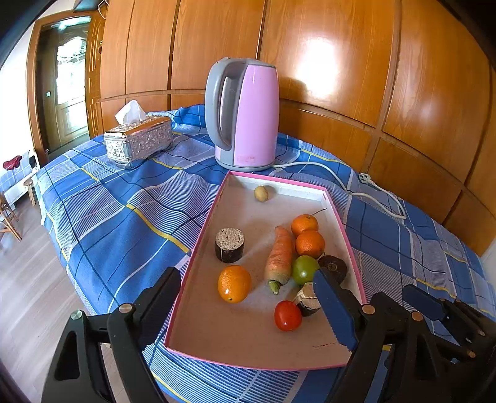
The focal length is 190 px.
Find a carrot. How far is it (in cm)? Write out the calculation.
Position in the image: (278, 266)
Edges: (268, 257), (291, 263)
Apparent size = √((291 - 268)² + (263 - 257)²) = 24 px
True size ≈ 2.6 cm
Distance = focal length × true size / apparent size = 190 × 2.6 / 24 = 20.6 cm
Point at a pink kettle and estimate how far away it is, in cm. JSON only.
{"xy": [241, 93], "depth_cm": 29.7}
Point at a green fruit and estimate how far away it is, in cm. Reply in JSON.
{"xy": [305, 266], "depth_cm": 18.7}
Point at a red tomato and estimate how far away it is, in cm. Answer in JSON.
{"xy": [286, 312], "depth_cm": 15.4}
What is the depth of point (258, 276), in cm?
20.7
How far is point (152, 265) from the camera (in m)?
0.197
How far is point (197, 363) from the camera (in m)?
0.129
